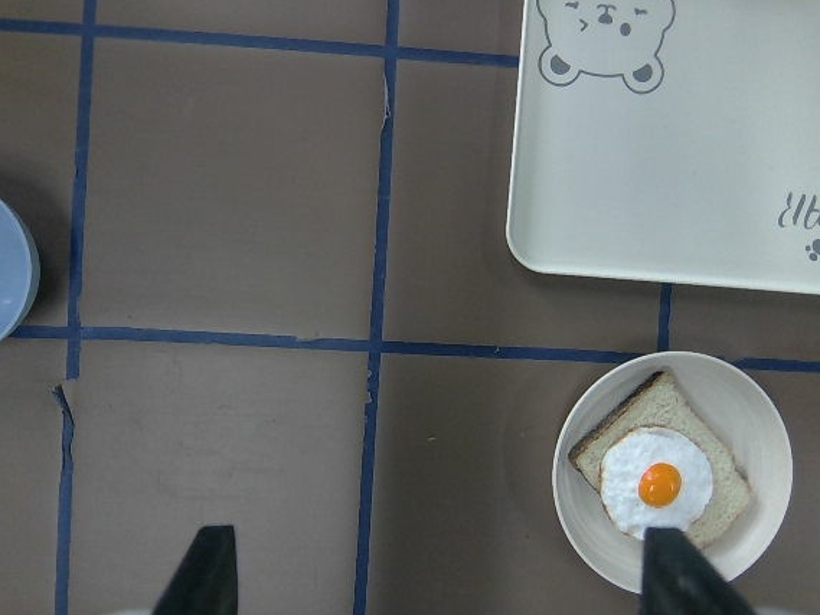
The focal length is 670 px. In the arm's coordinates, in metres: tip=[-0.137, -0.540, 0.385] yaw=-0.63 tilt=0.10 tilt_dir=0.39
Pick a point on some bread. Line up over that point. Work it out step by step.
Bread: at (656, 402)
Where the gripper would land: (374, 362)
Error right in the picture ≈ 0.228 m
Error up in the picture ≈ -0.034 m
Picture right, in the arm's axes = (cos(yaw), sin(yaw)) = (cos(-0.63), sin(-0.63)) = (0.808, -0.589)
Picture up, in the arm's axes = (-sin(yaw), cos(yaw)) = (0.589, 0.808)
Move = error right × picture right + error up × picture up = 0.228 × (0.808, -0.589) + (-0.034) × (0.589, 0.808) = (0.164, -0.162) m
New position = tip + move = (-0.137, -0.540) + (0.164, -0.162) = (0.027, -0.702) m
Length of the move = √(0.164² + (-0.162)²) = 0.231 m
Lined up already (within 0.02 m)? 0.231 ≥ 0.02, so no
